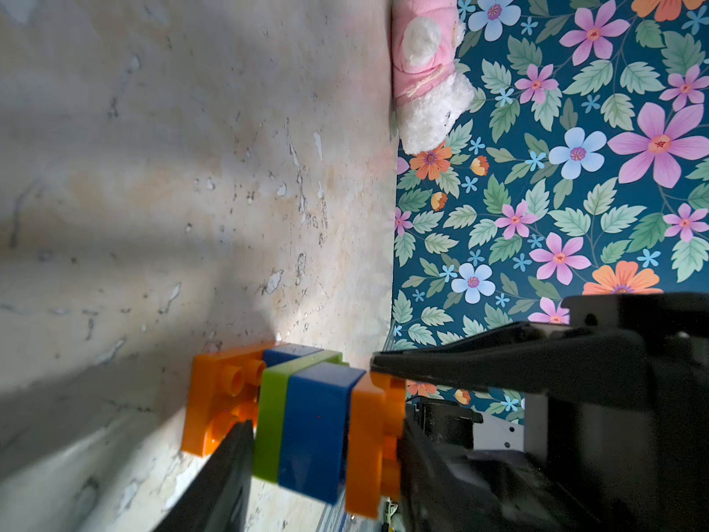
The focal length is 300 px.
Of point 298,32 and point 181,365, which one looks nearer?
point 181,365

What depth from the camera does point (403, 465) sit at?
0.09 metres

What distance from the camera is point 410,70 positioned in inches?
17.45

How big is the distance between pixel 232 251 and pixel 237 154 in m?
0.04

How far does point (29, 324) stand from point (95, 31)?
65mm

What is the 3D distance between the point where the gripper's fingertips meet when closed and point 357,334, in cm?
24.8

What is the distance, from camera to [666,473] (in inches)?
3.13

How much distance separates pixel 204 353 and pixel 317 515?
0.21m

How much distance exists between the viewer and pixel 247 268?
5.08 inches

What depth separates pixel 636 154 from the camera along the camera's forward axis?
0.61m

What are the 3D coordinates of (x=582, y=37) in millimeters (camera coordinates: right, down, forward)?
(418, -398, 596)

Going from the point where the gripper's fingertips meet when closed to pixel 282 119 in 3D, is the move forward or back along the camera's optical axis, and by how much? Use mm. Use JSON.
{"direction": "forward", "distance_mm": 56}

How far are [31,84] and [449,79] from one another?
0.52 meters

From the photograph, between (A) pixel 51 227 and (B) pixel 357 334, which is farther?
(B) pixel 357 334

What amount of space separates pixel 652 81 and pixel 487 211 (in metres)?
0.32

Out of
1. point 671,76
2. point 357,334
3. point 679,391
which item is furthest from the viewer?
point 671,76

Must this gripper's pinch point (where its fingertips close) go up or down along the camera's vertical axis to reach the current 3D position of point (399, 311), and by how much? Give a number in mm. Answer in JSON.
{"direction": "down", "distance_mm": 60}

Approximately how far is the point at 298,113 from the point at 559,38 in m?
0.69

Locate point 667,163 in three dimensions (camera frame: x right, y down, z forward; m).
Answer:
(0.569, -0.176, 0.603)

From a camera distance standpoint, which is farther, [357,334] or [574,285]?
[574,285]

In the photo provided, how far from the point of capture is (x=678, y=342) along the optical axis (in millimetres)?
99

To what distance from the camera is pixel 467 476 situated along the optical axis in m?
0.07

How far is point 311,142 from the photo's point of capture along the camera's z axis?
18.7 centimetres

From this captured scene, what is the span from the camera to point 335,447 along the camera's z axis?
9.0cm

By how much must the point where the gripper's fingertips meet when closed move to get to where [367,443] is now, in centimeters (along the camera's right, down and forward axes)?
(1.2, -0.2, -0.6)

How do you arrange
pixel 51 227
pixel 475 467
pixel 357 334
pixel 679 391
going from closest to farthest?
pixel 51 227 < pixel 679 391 < pixel 475 467 < pixel 357 334

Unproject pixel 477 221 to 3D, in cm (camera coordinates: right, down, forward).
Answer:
(27.3, -9.3, 70.1)
